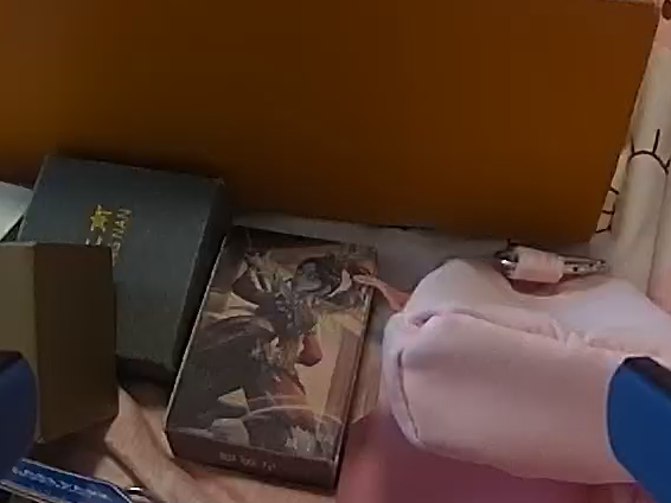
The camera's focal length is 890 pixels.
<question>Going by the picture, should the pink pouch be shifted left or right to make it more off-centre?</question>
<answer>Right</answer>
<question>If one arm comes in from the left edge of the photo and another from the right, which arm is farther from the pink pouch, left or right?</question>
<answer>Left</answer>
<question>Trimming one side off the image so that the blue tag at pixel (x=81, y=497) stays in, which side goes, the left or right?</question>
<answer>Right</answer>
